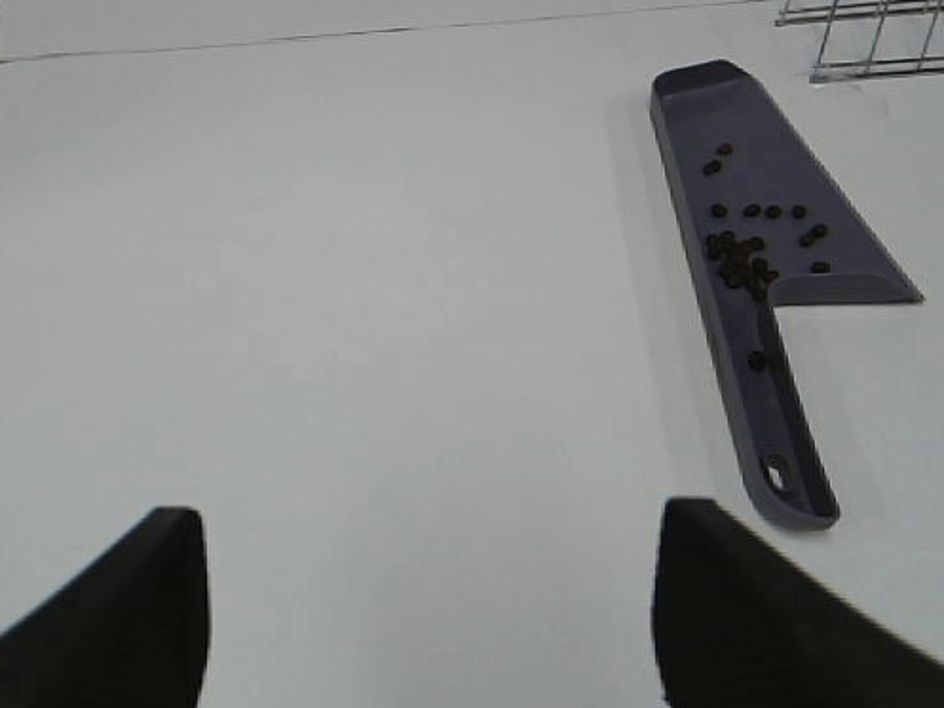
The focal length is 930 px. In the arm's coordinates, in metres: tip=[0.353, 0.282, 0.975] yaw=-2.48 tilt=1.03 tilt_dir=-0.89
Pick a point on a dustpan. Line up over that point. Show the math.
Dustpan: pixel (772, 272)
Spot straight below the gripper: below the picture
Error right in the picture ≈ 0.181 m
Error up in the picture ≈ 0.273 m
Picture right, in the arm's axes = (cos(yaw), sin(yaw)) = (cos(-2.48), sin(-2.48)) = (-0.789, -0.614)
Picture up, in the arm's axes = (-sin(yaw), cos(yaw)) = (0.614, -0.789)
Move = error right * picture right + error up * picture up = 0.181 * (-0.789, -0.614) + 0.273 * (0.614, -0.789) = (0.025, -0.327) m
Target = tip + move = (0.353, 0.282) + (0.025, -0.327) = (0.378, -0.045) m
Length of the move = sqrt(0.025^2 + (-0.327)^2) = 0.328 m
Lined up already (within 0.02 m)? 0.328 >= 0.02, so no
